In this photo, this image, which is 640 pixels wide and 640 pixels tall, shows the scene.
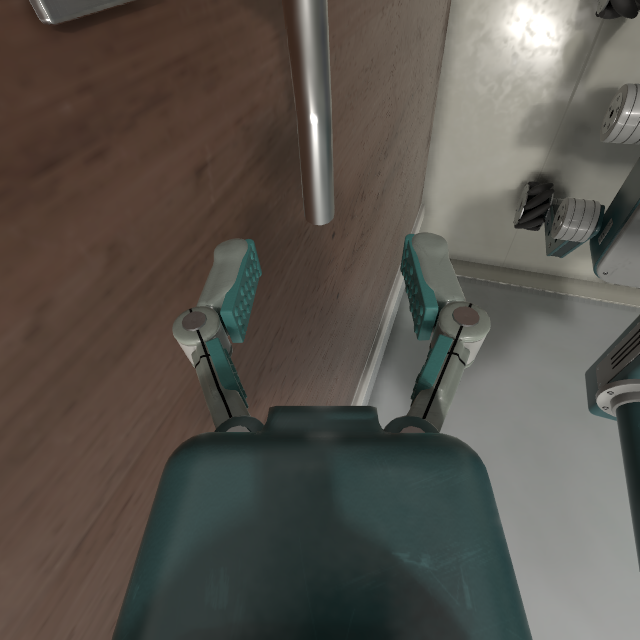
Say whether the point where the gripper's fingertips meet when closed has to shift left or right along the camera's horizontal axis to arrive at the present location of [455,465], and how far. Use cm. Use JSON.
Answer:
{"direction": "right", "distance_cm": 1.8}

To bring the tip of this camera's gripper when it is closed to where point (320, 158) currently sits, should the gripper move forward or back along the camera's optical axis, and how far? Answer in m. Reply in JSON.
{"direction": "forward", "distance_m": 0.036}

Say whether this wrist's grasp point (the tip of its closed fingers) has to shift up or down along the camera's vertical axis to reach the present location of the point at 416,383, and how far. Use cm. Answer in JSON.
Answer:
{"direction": "down", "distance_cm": 3.4}

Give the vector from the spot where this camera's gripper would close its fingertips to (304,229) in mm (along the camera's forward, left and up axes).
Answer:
(191, 17, 62)

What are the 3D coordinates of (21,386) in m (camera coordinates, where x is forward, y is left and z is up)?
(0.116, 0.100, -0.022)

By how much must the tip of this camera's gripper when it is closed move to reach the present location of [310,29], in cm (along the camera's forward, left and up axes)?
(0.1, 0.6, 8.2)

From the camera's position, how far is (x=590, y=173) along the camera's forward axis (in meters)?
1.003

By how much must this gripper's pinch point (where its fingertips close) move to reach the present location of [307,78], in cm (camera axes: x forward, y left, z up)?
(1.1, 0.8, 7.2)

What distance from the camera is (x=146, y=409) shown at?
0.570 ft

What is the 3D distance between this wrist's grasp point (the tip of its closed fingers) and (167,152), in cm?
9.4

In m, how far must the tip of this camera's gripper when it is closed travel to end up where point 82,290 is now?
0.092

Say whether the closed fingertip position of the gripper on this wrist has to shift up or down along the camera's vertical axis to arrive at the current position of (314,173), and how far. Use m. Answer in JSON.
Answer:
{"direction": "up", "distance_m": 0.050}

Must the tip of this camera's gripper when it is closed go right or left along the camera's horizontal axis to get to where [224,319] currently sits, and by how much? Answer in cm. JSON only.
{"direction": "left", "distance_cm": 3.1}

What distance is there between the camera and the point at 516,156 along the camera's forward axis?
1.039 metres

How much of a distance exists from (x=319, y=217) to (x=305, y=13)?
83mm

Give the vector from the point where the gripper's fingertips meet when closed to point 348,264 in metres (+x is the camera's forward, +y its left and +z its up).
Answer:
(0.362, -0.036, 0.059)

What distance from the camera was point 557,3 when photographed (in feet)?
2.574

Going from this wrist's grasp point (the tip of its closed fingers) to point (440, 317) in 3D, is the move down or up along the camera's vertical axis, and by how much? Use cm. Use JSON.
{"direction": "down", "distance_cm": 1.8}
